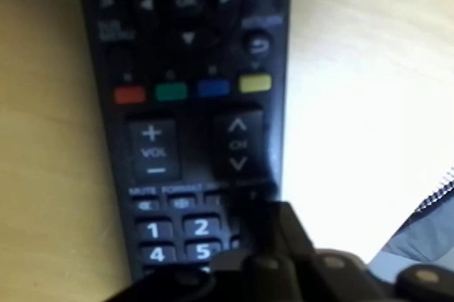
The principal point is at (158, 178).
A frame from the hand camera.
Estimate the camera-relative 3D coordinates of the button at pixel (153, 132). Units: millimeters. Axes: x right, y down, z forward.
(-2, -13, 156)
